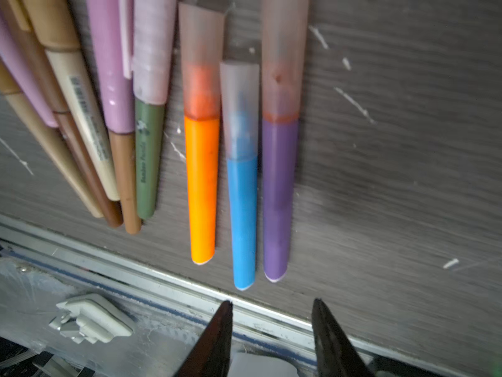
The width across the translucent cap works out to 1.4 cm.
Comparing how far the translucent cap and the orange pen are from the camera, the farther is the orange pen.
